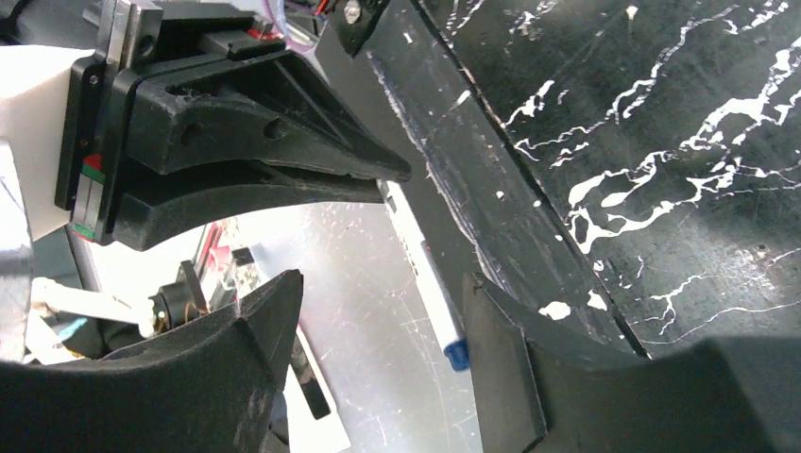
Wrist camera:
<question>How far laterally do the gripper fingers have to travel to be aligned with the white-barrelled blue whiteboard marker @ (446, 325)?
A) left 0.9 inches
B) right 0.9 inches</question>
<answer>B)</answer>
